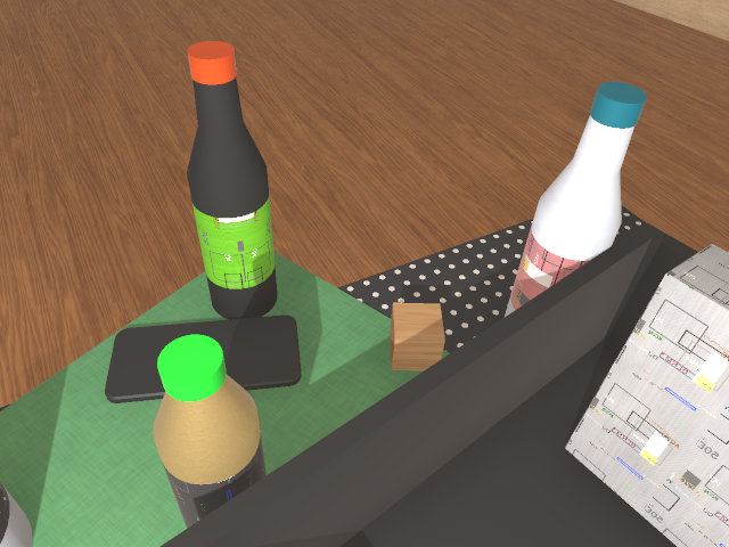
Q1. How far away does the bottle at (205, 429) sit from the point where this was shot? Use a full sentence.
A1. The distance between the lens and the bottle at (205, 429) is 0.288 metres.

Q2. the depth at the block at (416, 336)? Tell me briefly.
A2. The camera depth at the block at (416, 336) is 0.468 metres.

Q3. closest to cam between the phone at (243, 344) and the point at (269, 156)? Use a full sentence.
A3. Out of the phone at (243, 344) and the point at (269, 156), closest to the camera is the phone at (243, 344).

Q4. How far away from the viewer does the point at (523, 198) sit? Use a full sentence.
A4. From the viewpoint of this photo, the point at (523, 198) is 1.837 metres away.

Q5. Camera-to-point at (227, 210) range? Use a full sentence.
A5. Measured from the camera, the point at (227, 210) is 0.442 metres away.

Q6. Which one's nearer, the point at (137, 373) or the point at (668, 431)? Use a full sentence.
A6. Out of the point at (137, 373) and the point at (668, 431), closest to the camera is the point at (668, 431).

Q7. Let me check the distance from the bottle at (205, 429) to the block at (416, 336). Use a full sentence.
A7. A string stretched from the bottle at (205, 429) to the block at (416, 336) would measure 0.217 metres.

